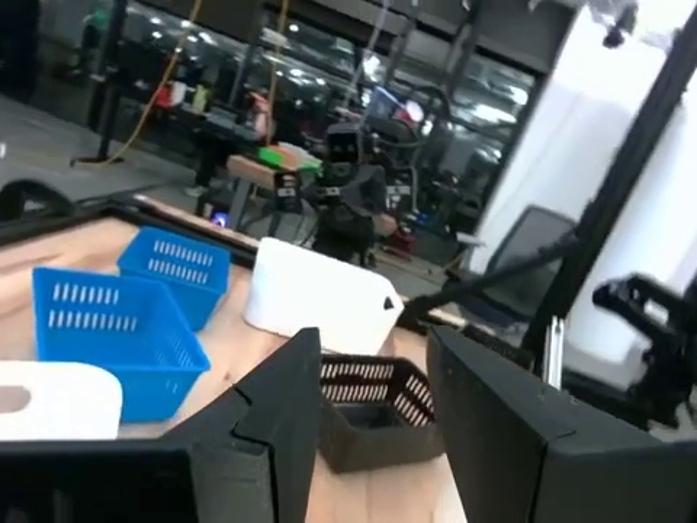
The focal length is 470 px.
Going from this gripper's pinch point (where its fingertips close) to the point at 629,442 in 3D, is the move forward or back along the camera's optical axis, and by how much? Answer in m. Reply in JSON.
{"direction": "back", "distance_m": 0.053}

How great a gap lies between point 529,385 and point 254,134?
434.7cm

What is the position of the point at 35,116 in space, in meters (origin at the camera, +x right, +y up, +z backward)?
(-3.080, 1.421, -4.470)

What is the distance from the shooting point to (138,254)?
535 mm

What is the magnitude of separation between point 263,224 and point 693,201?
348.4 centimetres

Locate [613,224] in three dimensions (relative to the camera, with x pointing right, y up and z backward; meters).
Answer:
(0.416, 0.058, -0.753)

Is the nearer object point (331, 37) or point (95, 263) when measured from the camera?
point (95, 263)

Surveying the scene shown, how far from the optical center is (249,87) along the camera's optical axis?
415.3 centimetres

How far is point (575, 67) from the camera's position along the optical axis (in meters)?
4.039

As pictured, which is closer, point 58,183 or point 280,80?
point 58,183

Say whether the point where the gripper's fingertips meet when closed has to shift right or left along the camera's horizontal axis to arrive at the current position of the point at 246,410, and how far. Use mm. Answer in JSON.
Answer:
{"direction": "left", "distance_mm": 20}

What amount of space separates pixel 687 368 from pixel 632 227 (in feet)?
12.731

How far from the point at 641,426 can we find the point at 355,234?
23.64 inches

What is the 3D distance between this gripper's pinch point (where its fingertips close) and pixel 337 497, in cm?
29.5

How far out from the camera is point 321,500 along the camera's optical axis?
1.140ft

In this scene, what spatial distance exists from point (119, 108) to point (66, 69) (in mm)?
703

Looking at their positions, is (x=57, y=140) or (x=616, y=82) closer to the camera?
(x=616, y=82)

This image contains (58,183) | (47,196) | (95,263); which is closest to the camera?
(95,263)

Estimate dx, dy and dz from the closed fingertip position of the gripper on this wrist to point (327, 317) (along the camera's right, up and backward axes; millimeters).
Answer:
(-33, -49, -470)

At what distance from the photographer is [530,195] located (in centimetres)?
422.9

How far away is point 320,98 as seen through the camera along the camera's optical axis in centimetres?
421.4

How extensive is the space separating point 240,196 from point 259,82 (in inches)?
95.84

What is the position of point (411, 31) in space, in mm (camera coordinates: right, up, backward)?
(545, 2012, -4136)

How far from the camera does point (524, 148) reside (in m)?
4.171

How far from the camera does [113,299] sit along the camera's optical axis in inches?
17.04

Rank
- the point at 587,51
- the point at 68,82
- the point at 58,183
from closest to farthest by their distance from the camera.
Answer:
the point at 58,183 < the point at 587,51 < the point at 68,82

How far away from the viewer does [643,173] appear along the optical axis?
73.4cm
